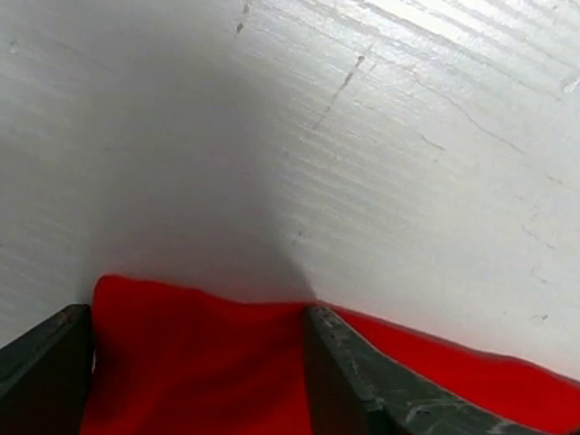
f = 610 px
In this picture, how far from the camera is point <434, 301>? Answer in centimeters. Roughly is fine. 16
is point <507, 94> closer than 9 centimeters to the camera No
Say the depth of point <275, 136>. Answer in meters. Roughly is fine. 0.13
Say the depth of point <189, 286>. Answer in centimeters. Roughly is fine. 14
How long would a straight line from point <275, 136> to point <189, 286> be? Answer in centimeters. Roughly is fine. 4
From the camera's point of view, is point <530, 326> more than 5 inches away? Yes
